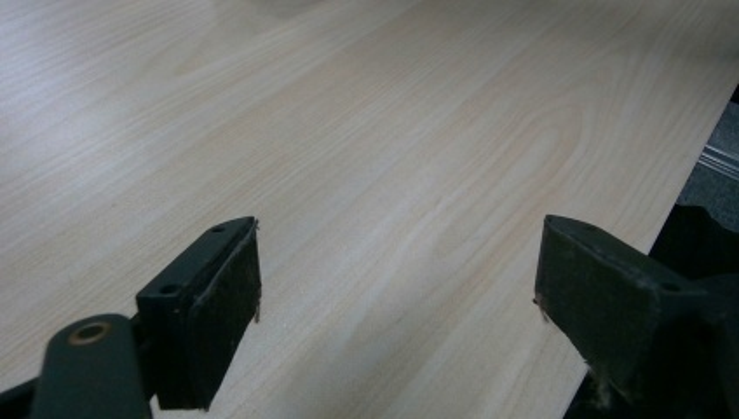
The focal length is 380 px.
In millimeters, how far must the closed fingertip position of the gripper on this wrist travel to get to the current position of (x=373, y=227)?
48

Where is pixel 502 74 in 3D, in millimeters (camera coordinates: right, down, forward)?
(80, -80, 223)

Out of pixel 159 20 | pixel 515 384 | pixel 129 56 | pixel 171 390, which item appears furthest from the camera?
pixel 159 20

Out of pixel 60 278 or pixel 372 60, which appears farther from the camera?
pixel 372 60

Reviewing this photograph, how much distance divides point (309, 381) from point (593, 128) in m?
0.187

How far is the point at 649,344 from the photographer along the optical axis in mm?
64

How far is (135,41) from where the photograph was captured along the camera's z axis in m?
0.228

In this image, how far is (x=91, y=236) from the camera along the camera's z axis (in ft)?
0.497

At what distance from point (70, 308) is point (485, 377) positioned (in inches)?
5.86

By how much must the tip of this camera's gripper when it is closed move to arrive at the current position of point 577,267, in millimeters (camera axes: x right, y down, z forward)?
(35, 6, -31)

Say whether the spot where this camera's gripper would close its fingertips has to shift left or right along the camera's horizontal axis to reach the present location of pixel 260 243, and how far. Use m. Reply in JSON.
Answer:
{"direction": "left", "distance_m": 0.054}

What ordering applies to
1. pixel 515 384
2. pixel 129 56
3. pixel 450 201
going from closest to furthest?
1. pixel 515 384
2. pixel 450 201
3. pixel 129 56

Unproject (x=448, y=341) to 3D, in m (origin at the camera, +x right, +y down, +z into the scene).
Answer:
(0.029, 0.047, 0.134)

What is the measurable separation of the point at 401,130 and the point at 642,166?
0.121 meters

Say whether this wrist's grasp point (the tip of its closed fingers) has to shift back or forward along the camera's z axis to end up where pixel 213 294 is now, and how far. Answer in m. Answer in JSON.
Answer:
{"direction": "back", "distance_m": 0.041}

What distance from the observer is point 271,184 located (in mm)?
171

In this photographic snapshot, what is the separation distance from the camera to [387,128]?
19.3 centimetres

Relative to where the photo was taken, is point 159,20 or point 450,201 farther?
point 159,20

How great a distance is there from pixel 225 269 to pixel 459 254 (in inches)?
4.00

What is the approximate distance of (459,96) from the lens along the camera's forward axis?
0.209 m

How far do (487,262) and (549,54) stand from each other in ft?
0.525

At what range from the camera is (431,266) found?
0.151 meters

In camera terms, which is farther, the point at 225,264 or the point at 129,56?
the point at 129,56

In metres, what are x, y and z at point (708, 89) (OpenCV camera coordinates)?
(0.202, -0.070, 0.222)

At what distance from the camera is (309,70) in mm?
218

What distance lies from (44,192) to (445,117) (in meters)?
0.190

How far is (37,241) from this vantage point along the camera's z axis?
0.149 meters
